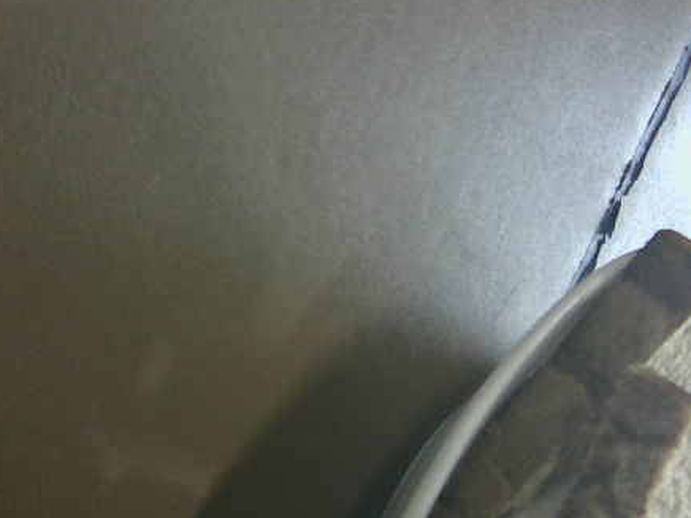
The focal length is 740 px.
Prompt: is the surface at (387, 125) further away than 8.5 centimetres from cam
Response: yes

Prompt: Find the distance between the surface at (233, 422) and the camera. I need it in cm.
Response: 14.3 centimetres

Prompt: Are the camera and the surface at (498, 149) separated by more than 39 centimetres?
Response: no

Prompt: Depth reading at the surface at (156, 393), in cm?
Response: 12.8 centimetres

